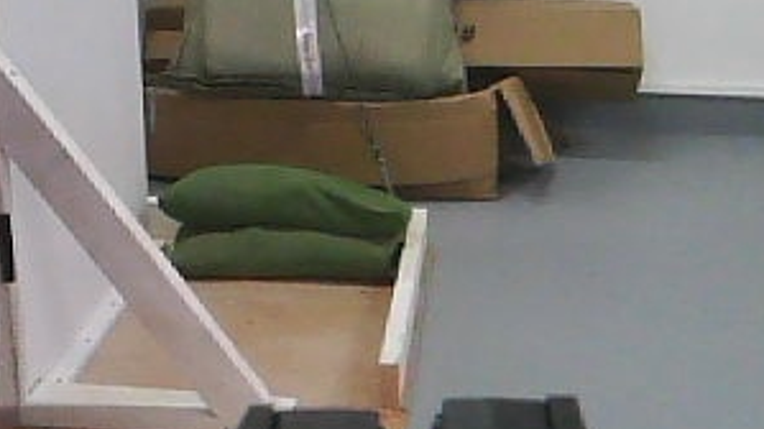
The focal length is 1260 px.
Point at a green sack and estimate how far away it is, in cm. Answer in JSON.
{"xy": [241, 195], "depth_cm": 234.9}
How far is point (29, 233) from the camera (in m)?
1.85
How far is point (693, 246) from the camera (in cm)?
259.6
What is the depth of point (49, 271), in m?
1.95
